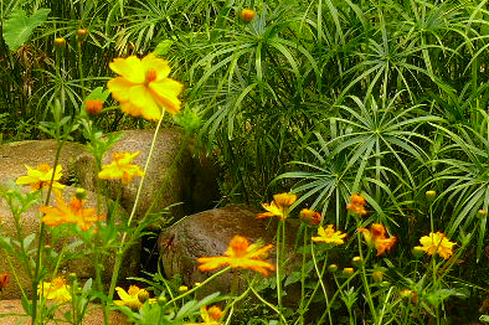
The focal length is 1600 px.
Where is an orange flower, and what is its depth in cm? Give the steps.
Pixel: (240, 257)
Endpoints: (197, 259), (273, 246)
Span in pixels = √((273 - 197)² + (259 - 246)²) = 77 px
Actual span ≈ 5.8 cm
Distance from the camera = focal length × actual span / span in pixels = 1600 × 5.8 / 77 = 120.5 cm
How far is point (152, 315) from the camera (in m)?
1.20
